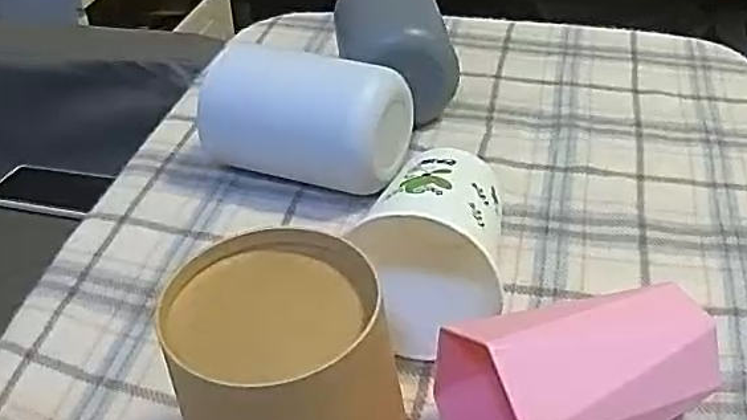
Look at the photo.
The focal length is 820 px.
### To reach the tan paper cup seen at (276, 341), which is stationary, would the white cylindrical cup seen at (282, 114) move closer to the camera or farther from the camera? Return JSON.
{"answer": "closer"}

### To place the grey cup seen at (386, 17) at the white cylindrical cup seen at (282, 114), would a person move it down or up in the picture? Return JSON.
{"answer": "down"}

### Is the white cylindrical cup seen at (282, 114) narrower than a width of 4 centimetres? Return JSON.
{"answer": false}

